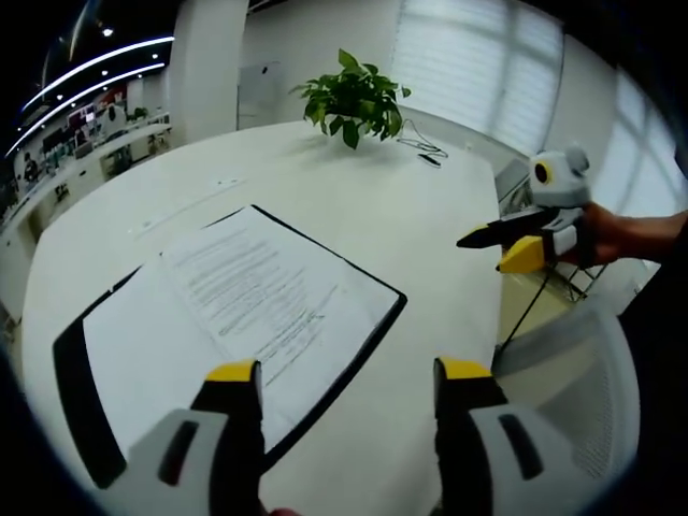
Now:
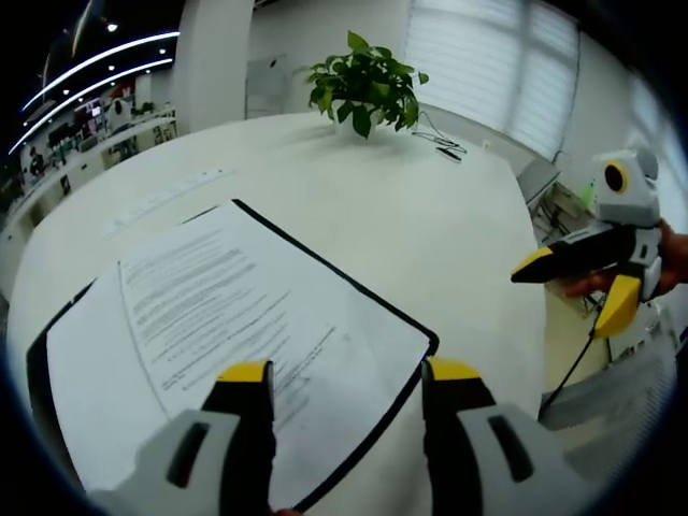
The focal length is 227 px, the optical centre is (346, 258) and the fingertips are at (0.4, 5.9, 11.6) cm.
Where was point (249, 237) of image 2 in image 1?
[270, 233]
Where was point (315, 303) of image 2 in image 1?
[323, 273]
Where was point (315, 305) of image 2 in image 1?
[323, 274]
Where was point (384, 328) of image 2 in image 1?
[368, 288]
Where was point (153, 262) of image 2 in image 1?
[197, 252]
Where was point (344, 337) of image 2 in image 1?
[343, 290]
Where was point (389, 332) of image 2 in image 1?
[372, 291]
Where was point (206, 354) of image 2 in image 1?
[252, 309]
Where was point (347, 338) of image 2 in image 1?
[345, 291]
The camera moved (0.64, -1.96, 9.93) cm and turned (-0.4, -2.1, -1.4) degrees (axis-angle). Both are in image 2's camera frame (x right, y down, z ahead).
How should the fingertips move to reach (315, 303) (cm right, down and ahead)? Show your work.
In image 1: (323, 273)
Lens distortion: small
Without the rotation = (323, 273) rotated by (0.4, 2.1, 1.4) degrees = (331, 271)
Disparity in y = 271 - 303 = -32 px
Pixels from centre = 271 - 258 = 13 px
Depth = (focal length * move down - pixels from centre * move ahead) / disparity = (227 * (-1.96) - 13 * 9.93) / (-32) = (-444.92 - 129.09) / (-32) = -574.01 / (-32) = 17.9 cm
Right of the camera ~ -2.5 cm
Down from the camera ~ 3.7 cm
Offset = (right, down, depth) - fingertips = (-2.5, 3.7, 17.9) - (0.4, 5.9, 11.6) = (-2.9, -2.2, 6.3) cm
Between the fingers? no
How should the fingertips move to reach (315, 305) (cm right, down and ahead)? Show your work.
In image 1: (323, 274)
Lens distortion: small
Without the rotation = (323, 274) rotated by (0.4, 2.1, 1.4) degrees = (331, 272)
Disparity in y = 272 - 305 = -33 px
Pixels from centre = 272 - 258 = 14 px
Depth = (focal length * move down - pixels from centre * move ahead) / disparity = (227 * (-1.96) - 14 * 9.93) / (-33) = (-444.92 - 139.02) / (-33) = -583.94 / (-33) = 17.7 cm
Right of the camera ~ -2.5 cm
Down from the camera ~ 3.8 cm
Offset = (right, down, depth) - fingertips = (-2.5, 3.8, 17.7) - (0.4, 5.9, 11.6) = (-2.9, -2.1, 6.1) cm
Between the fingers? no
